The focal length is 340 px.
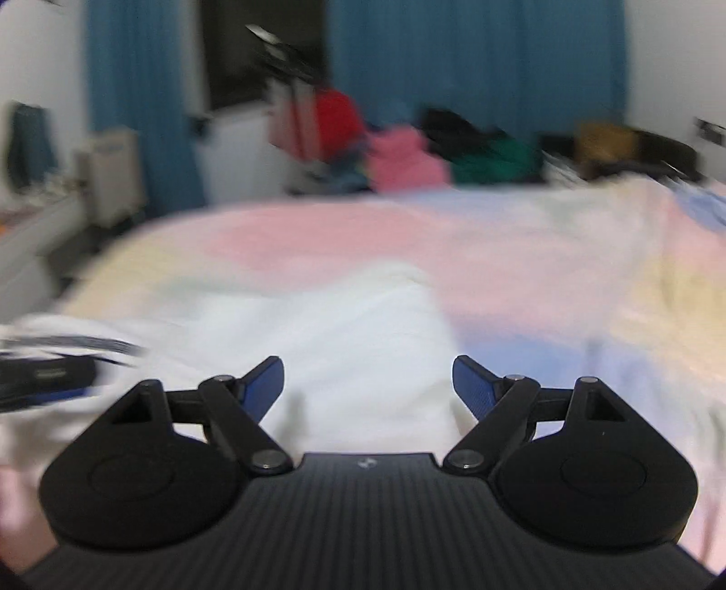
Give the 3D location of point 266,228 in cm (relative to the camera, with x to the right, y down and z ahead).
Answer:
(-17.2, -9.9, 53.8)

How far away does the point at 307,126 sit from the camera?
1.191m

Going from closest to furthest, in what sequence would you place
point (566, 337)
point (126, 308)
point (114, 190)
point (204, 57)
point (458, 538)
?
point (458, 538), point (566, 337), point (126, 308), point (114, 190), point (204, 57)

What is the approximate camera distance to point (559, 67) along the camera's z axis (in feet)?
3.702

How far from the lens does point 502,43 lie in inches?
44.57

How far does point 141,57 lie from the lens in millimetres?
1218

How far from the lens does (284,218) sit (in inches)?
21.86

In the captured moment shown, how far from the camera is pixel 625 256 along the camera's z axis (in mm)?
386

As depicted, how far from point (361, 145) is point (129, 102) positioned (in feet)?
4.716

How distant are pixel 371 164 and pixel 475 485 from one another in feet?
4.398

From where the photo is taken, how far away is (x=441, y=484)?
5.0 cm

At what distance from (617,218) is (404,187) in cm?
78.8

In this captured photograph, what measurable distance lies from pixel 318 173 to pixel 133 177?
33.48 inches

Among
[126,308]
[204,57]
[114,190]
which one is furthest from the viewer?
[204,57]

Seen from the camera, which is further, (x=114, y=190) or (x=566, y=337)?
(x=114, y=190)

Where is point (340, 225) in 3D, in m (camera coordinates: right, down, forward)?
(-0.046, -0.096, 0.515)

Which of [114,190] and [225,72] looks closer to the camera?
[114,190]

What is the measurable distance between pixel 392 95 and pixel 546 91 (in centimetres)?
71.8

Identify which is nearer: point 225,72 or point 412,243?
point 412,243

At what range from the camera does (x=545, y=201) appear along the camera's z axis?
51.9 centimetres

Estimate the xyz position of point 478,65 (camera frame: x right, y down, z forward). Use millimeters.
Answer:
(479, -986, 1217)

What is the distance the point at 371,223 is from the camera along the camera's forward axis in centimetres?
51.0

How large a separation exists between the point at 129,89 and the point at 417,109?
1.622 m
